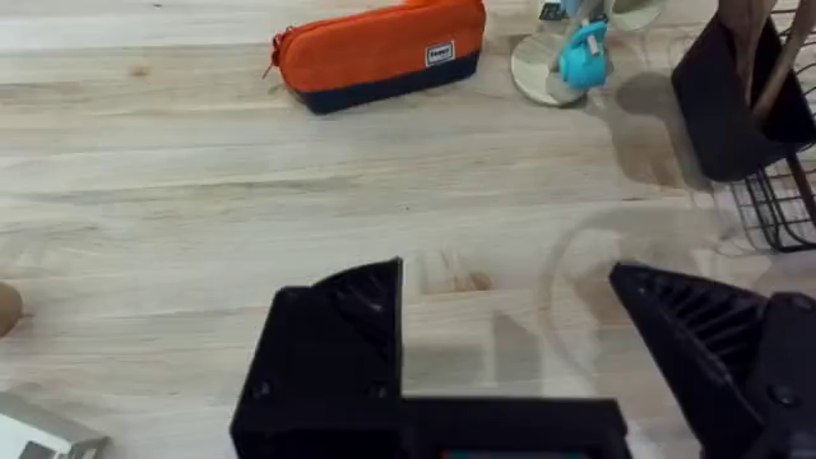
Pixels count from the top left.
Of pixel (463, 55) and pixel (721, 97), pixel (721, 97) is higher.
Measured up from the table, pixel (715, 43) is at 117 millimeters.
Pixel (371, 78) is 40 millimeters above the table.
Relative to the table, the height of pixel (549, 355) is 0 millimeters.
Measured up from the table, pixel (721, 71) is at 110 millimeters.
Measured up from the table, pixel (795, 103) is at 120 millimeters.
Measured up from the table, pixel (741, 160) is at 81 millimeters.
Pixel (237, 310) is 0 millimeters above the table.
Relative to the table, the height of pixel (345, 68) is 56 millimeters.
